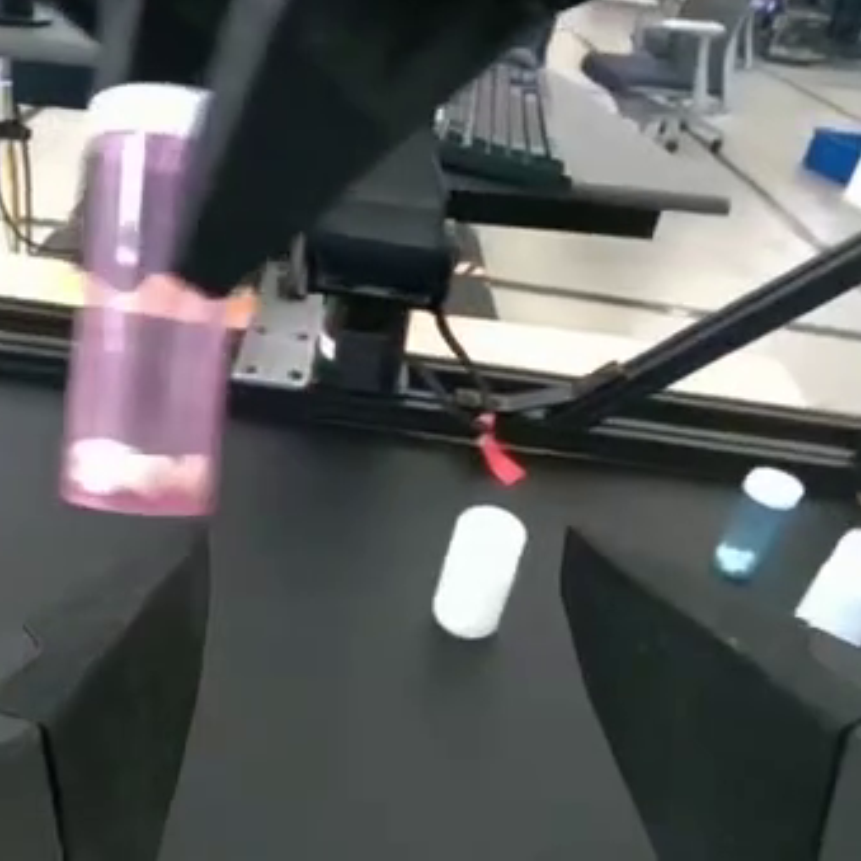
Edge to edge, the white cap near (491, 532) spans 0.032 m.
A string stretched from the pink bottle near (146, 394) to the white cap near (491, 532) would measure 0.281 m.
